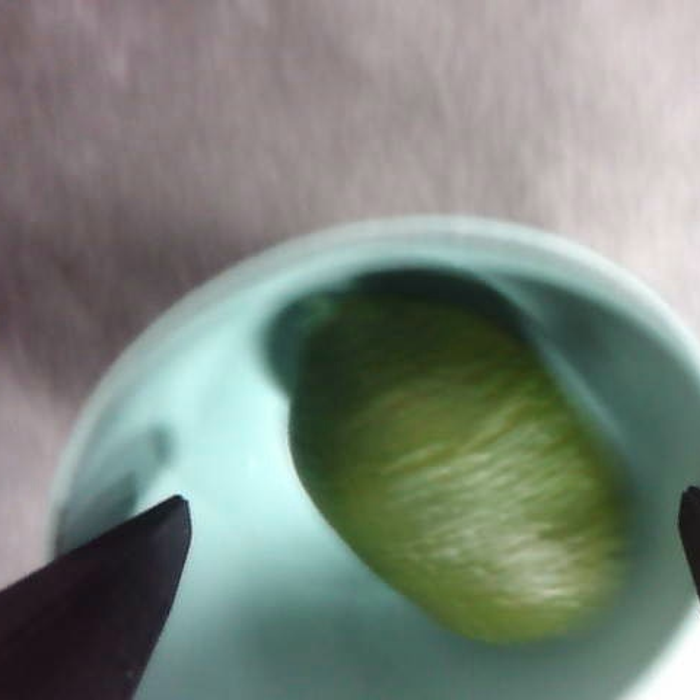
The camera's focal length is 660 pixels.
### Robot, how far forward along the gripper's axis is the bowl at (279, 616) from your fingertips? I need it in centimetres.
1.9 centimetres.

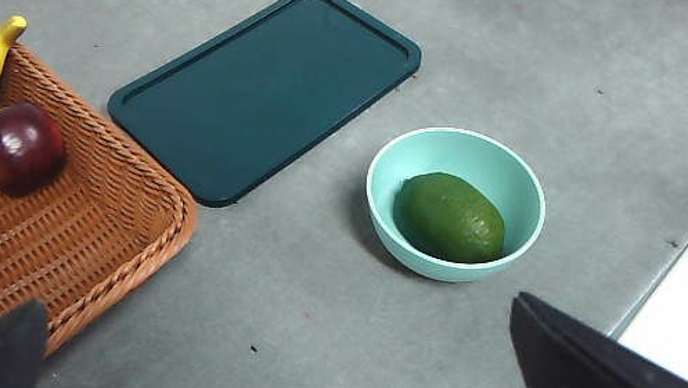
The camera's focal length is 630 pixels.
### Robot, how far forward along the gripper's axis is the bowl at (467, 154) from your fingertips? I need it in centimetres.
34.7 centimetres.

